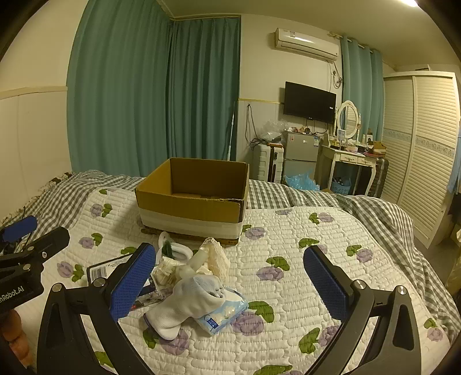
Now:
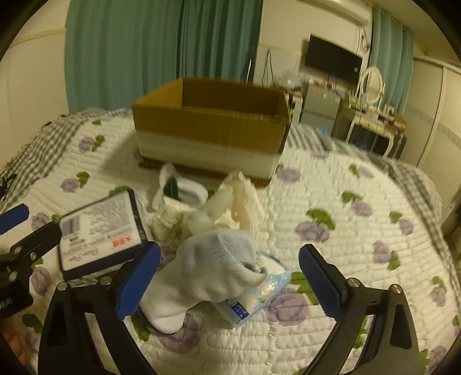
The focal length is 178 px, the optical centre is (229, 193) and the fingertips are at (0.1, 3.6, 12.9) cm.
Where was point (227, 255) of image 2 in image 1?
[198, 287]
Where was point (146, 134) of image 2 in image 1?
[146, 211]
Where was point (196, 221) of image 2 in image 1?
[184, 271]
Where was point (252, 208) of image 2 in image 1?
[220, 261]
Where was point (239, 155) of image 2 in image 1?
[212, 226]
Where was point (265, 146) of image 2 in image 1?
[229, 218]
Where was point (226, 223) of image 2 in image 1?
[202, 271]
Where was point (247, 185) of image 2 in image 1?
[217, 246]
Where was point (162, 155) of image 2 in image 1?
[159, 225]
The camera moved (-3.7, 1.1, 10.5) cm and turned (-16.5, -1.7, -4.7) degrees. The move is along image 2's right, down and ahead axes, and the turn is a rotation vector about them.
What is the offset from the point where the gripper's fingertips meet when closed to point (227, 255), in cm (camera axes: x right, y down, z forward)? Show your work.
Same point in image 1: (198, 287)
Lens distortion: too large to triangulate
Depth ≈ 10.9 cm
Right of the camera ≈ -0.2 cm
Down from the camera ≈ 4.0 cm
From the fingertips = (right, down, depth) - fingertips = (-0.2, 4.0, 10.9) - (0.1, 3.6, 12.9) = (-0.3, 0.4, -2.0) cm
If I closed now, would that point be between the fingertips? yes
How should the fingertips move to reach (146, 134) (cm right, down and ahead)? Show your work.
Same point in image 1: (146, 211)
Lens distortion: too large to triangulate
Depth ≈ 22.6 cm
Right of the camera ≈ -12.0 cm
Down from the camera ≈ -8.4 cm
From the fingertips = (right, down, depth) - fingertips = (-12.0, -8.4, 22.6) - (0.1, 3.6, 12.9) = (-12.1, -12.0, 9.7) cm
If I closed now, would that point be between the fingertips? no
